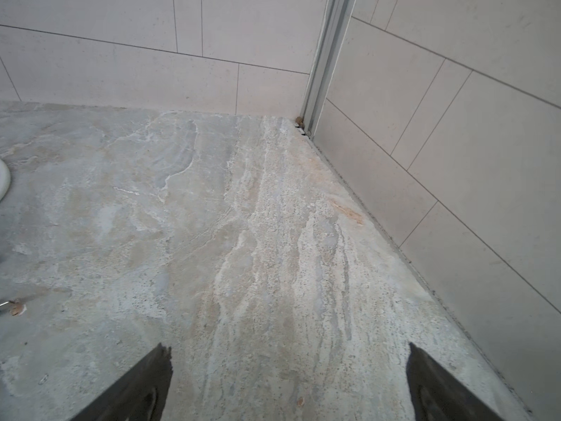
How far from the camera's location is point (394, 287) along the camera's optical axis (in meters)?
0.24

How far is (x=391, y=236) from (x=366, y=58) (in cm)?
27.1

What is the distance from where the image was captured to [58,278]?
0.18 metres

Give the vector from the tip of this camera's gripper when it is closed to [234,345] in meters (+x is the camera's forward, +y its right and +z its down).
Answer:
(0.082, -0.035, 0.038)

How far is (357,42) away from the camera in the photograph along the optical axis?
40.6cm

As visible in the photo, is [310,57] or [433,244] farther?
[310,57]

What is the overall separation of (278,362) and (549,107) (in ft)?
1.02

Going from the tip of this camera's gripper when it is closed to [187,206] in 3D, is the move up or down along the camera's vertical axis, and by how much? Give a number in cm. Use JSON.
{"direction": "up", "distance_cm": 5.9}

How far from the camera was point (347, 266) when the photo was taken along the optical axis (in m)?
0.25

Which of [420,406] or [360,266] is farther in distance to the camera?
[360,266]

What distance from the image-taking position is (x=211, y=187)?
29.4 centimetres

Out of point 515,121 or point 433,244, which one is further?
point 433,244

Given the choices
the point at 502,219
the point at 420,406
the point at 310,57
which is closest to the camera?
the point at 420,406

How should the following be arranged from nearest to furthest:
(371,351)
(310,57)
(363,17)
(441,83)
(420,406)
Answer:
(420,406) < (371,351) < (441,83) < (363,17) < (310,57)

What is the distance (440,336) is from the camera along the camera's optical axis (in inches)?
8.41

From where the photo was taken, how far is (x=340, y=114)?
45.8cm

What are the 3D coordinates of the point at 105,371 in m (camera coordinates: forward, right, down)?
(0.147, -0.111, 0.096)

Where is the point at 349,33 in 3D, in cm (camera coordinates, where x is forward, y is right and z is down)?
(42.0, 11.8, -28.0)

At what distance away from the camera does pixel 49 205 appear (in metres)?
0.23

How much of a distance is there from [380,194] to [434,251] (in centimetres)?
11.5

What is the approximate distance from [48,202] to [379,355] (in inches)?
12.91

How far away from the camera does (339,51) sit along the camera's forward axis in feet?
1.46

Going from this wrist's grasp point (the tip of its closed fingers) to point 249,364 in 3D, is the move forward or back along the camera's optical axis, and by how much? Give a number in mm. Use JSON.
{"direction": "forward", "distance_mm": 75}

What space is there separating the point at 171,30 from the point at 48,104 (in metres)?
0.20

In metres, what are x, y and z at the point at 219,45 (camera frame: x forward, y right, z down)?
(0.405, -0.099, -0.249)

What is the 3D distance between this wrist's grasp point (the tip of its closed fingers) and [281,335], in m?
0.10

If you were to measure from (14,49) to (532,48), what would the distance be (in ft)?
1.92
